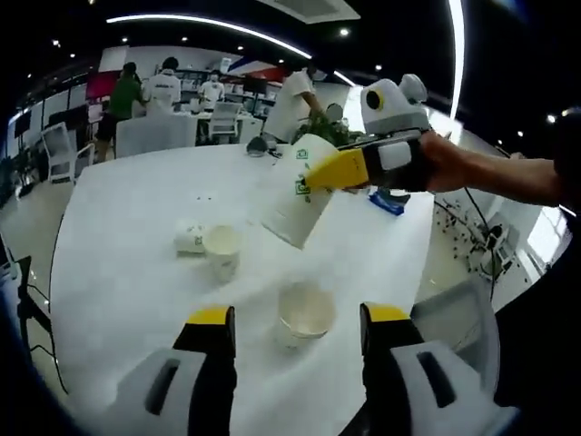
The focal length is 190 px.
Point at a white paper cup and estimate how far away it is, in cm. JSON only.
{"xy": [222, 241], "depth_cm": 29.3}
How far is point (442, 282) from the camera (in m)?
1.74
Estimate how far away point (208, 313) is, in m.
0.09
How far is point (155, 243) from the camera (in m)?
0.34
